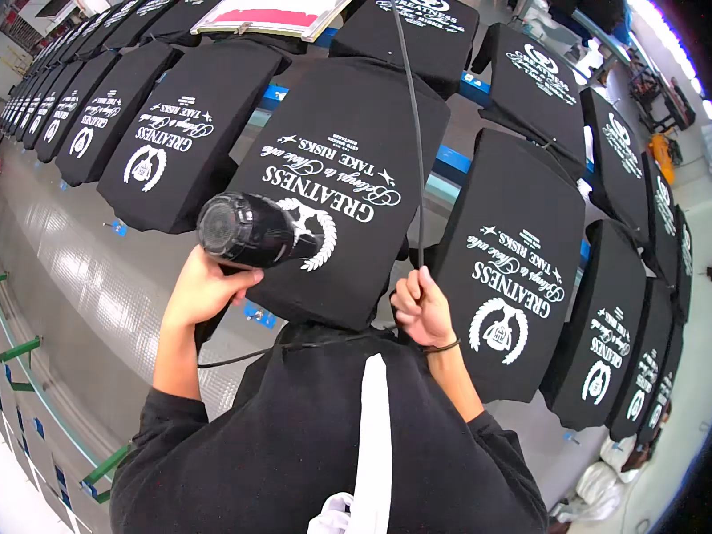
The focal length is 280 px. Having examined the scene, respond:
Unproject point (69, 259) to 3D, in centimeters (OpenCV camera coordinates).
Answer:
(-240.1, -6.7, 134.2)

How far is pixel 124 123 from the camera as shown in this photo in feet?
1.92

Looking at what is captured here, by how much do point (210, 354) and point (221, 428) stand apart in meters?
1.32

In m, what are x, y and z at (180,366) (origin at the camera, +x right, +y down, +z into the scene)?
(-0.209, 0.122, 0.265)

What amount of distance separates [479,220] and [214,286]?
557 millimetres

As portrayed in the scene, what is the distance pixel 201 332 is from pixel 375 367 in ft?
0.76

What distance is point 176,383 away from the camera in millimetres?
263

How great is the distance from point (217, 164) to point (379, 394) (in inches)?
26.18

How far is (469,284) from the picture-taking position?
0.57 m

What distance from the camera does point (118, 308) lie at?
134.4 cm

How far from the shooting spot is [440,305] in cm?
38.9

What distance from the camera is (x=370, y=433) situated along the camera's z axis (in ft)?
0.63

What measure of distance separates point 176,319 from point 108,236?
6.385 feet

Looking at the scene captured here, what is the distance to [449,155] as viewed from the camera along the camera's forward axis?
2.176 ft

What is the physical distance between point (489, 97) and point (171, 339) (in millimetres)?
995

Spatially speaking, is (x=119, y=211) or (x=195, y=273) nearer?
(x=195, y=273)

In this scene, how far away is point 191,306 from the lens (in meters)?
0.27

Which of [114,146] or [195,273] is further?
[114,146]

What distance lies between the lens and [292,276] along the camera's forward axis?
0.55 m

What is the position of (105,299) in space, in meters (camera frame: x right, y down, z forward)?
(-1.779, 0.236, 1.343)
